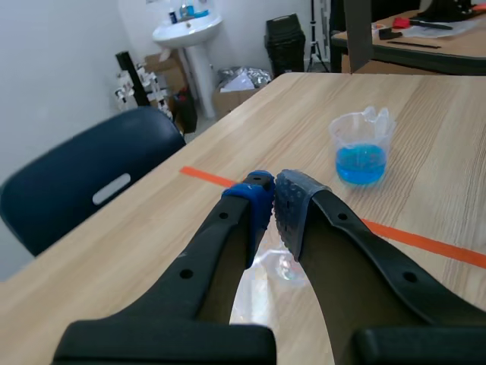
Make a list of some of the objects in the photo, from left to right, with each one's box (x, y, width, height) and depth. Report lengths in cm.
1. dark blue chair: [0, 107, 185, 149], 62.0 cm
2. cardboard box: [145, 50, 43, 44], 246.0 cm
3. white pedestal sink: [153, 14, 69, 105], 217.9 cm
4. cardboard box: [213, 87, 49, 33], 247.8 cm
5. clear plastic bag: [218, 67, 54, 21], 245.3 cm
6. clear plastic bag: [231, 241, 79, 87], 38.0 cm
7. black trash can: [264, 14, 42, 64], 242.3 cm
8. black tripod: [307, 0, 23, 72], 273.0 cm
9. clear plastic cup: [330, 106, 66, 79], 44.1 cm
10. clear plastic bag: [401, 21, 79, 17], 91.1 cm

